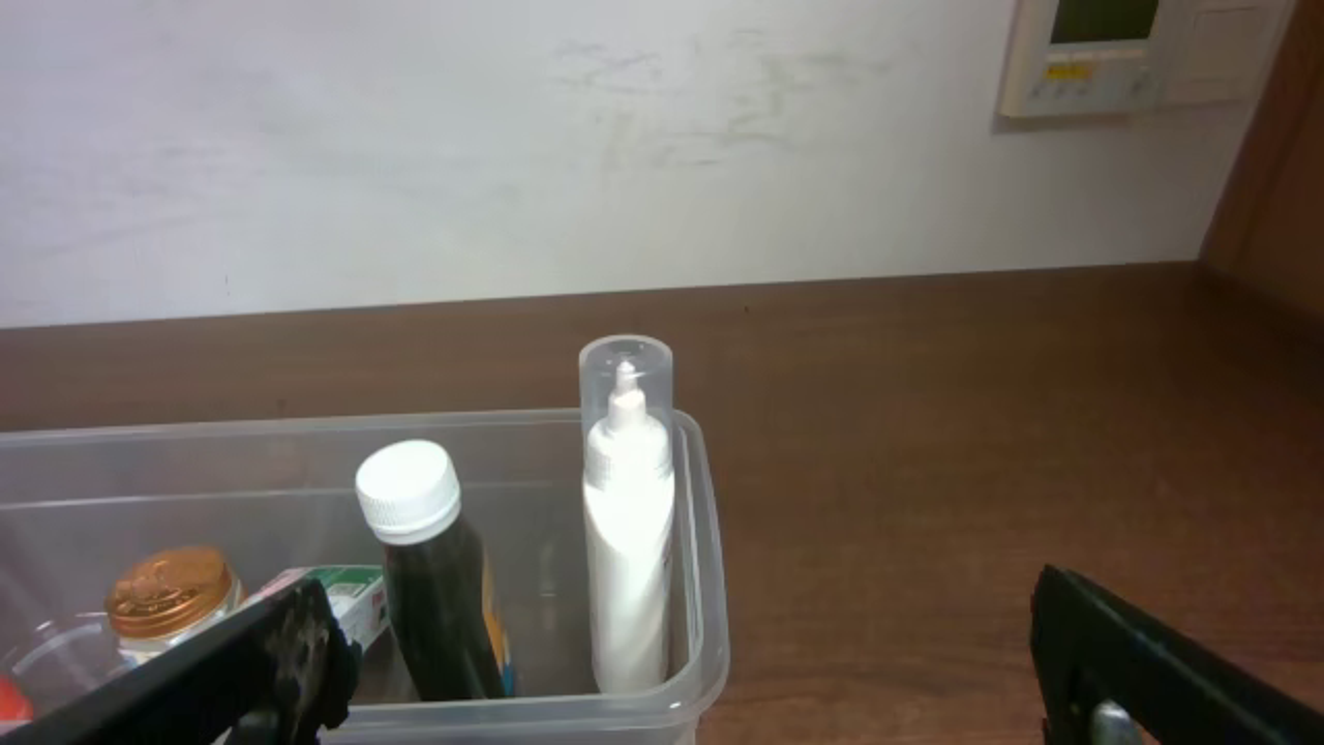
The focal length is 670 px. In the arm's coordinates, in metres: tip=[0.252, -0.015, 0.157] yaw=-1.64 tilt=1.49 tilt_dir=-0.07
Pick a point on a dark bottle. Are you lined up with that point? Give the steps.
Dark bottle: at (447, 632)
Going straight down, the gripper lands: below the picture
Error right in the picture ≈ -0.070 m
Error up in the picture ≈ 0.077 m
Picture right, in the arm's axes = (cos(yaw), sin(yaw)) = (cos(-1.64), sin(-1.64)) = (-0.069, -0.998)
Picture up, in the arm's axes = (-sin(yaw), cos(yaw)) = (0.998, -0.069)
Move = error right × picture right + error up × picture up = -0.070 × (-0.069, -0.998) + 0.077 × (0.998, -0.069) = (0.082, 0.065) m
Target = tip + move = (0.252, -0.015) + (0.082, 0.065) = (0.334, 0.050) m
Distance to move = √(0.082² + 0.065²) = 0.105 m
Lined up (within 0.02 m)? 0.105 ≥ 0.02, so no
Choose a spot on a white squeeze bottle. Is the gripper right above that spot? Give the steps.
White squeeze bottle: at (627, 441)
Going straight down, the gripper lands: below the picture
Error right in the picture ≈ -0.011 m
Error up in the picture ≈ 0.106 m
Picture right, in the arm's axes = (cos(yaw), sin(yaw)) = (cos(-1.64), sin(-1.64)) = (-0.069, -0.998)
Picture up, in the arm's axes = (-sin(yaw), cos(yaw)) = (0.998, -0.069)
Move = error right × picture right + error up × picture up = -0.011 × (-0.069, -0.998) + 0.106 × (0.998, -0.069) = (0.107, 0.004) m
Target = tip + move = (0.252, -0.015) + (0.107, 0.004) = (0.359, -0.011) m
Distance to move = √(0.107² + 0.004²) = 0.107 m
Lined up (within 0.02 m)? 0.107 ≥ 0.02, so no
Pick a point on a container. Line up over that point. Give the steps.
Container: at (116, 495)
Going straight down, the gripper lands: below the picture
Error right in the picture ≈ -0.227 m
Error up in the picture ≈ 0.147 m
Picture right, in the arm's axes = (cos(yaw), sin(yaw)) = (cos(-1.64), sin(-1.64)) = (-0.069, -0.998)
Picture up, in the arm's axes = (-sin(yaw), cos(yaw)) = (0.998, -0.069)
Move = error right × picture right + error up × picture up = -0.227 × (-0.069, -0.998) + 0.147 × (0.998, -0.069) = (0.162, 0.216) m
Target = tip + move = (0.252, -0.015) + (0.162, 0.216) = (0.414, 0.201) m
Distance to move = √(0.162² + 0.216²) = 0.270 m
Lined up already (within 0.02 m)? 0.270 ≥ 0.02, so no
